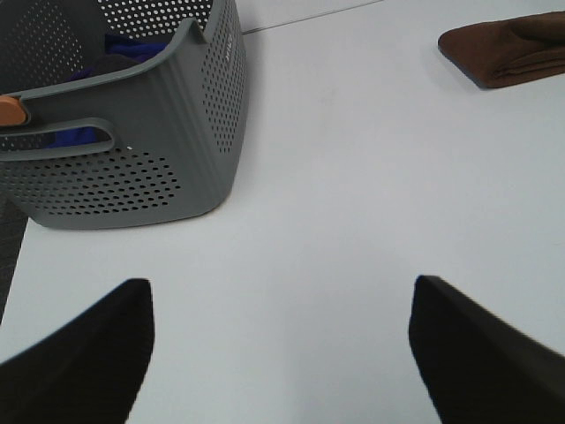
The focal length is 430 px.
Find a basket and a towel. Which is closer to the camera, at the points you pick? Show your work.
Basket: at (151, 167), depth ≈ 38.4 cm
Towel: at (508, 50), depth ≈ 51.1 cm
Depths: 38.4 < 51.1
Closer: basket
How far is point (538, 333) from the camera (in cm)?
34.3
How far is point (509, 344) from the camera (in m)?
0.08
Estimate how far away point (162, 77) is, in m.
0.32
